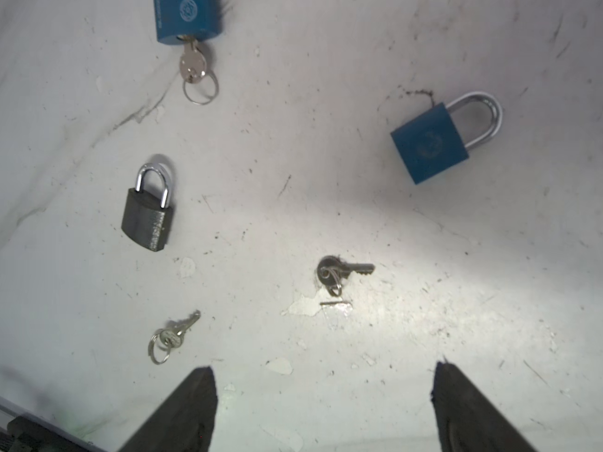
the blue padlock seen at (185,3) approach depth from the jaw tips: 12.4 cm
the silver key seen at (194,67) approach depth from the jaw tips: 12.5 cm
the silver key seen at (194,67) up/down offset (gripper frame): 7.2 cm up
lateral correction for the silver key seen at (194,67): left
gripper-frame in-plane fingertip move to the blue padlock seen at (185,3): 6.7 cm left, 10.0 cm up
